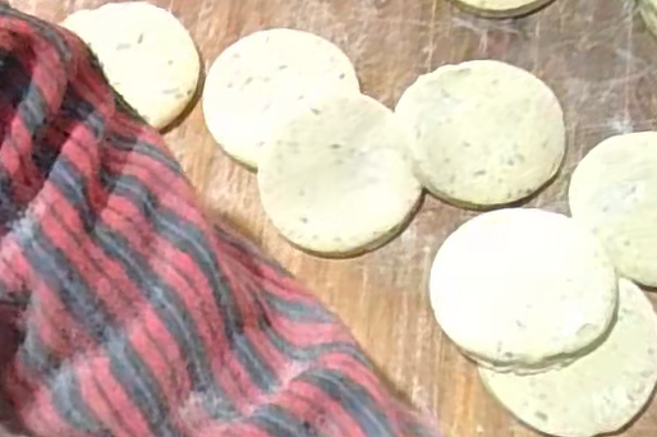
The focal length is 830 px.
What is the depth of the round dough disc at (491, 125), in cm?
40.1
